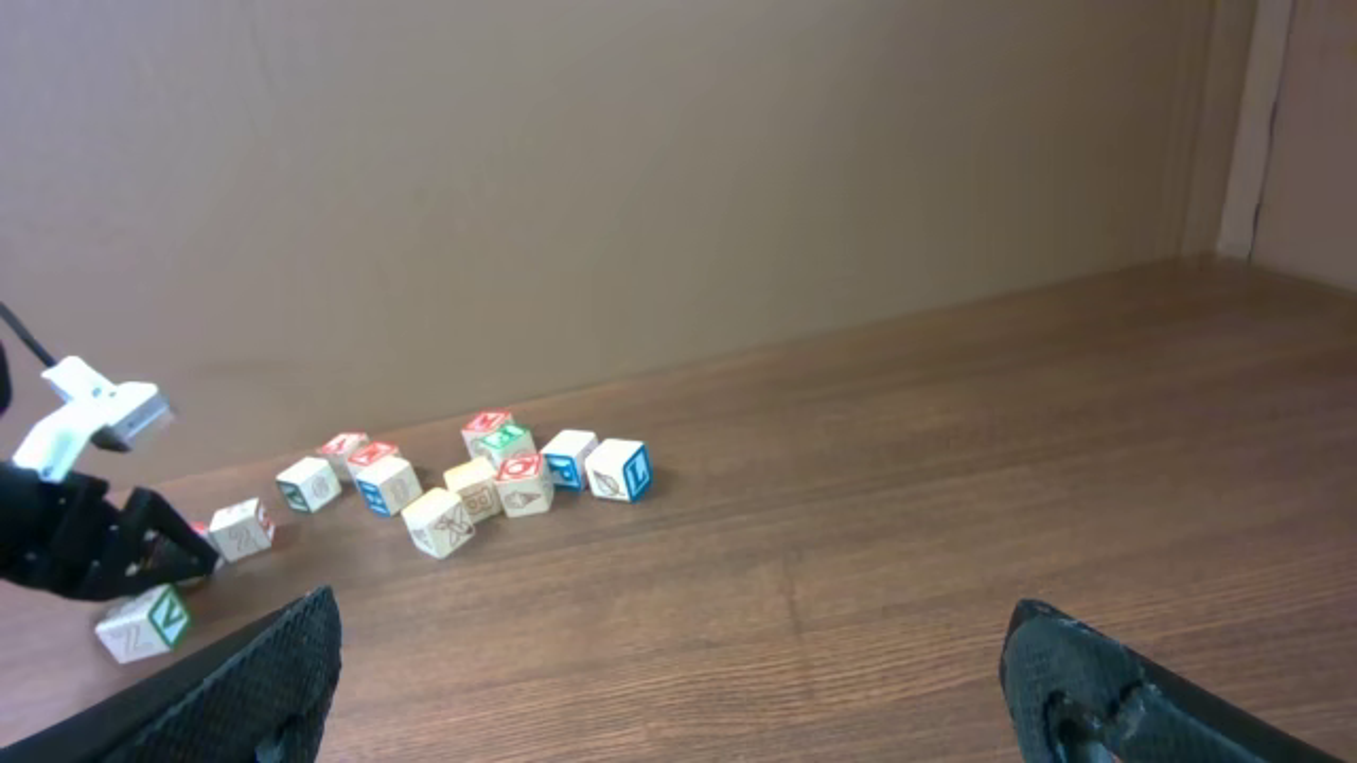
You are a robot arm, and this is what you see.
> Camera-to-small pale wooden cube at pixel (439,526) range? No need to be exact. Reply in plain English.
The image puts the small pale wooden cube at pixel (439,526) at a depth of 439 mm.
> how wide the small pale wooden cube at pixel (439,526) is? No need to be exact. Reply in plain English.
The breadth of the small pale wooden cube at pixel (439,526) is about 38 mm.
